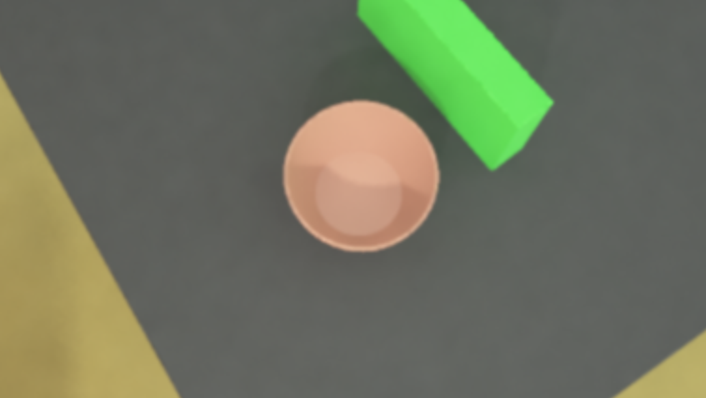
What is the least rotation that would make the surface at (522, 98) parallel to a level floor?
0°
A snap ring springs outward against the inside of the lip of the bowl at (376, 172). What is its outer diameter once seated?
10.0 cm
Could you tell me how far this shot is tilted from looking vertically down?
15°
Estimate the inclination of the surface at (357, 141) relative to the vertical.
29°
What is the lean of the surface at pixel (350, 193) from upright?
90°
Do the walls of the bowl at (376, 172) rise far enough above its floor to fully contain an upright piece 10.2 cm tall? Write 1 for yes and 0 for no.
0
